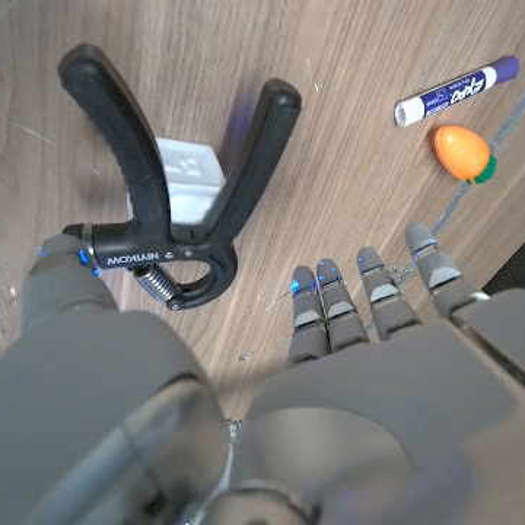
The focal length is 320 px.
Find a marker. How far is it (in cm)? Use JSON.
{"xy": [455, 89], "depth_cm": 27.5}
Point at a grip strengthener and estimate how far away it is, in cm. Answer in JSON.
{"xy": [143, 158], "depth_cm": 14.9}
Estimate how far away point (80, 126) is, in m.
0.20
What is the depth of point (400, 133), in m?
0.30
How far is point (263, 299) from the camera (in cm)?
37.8
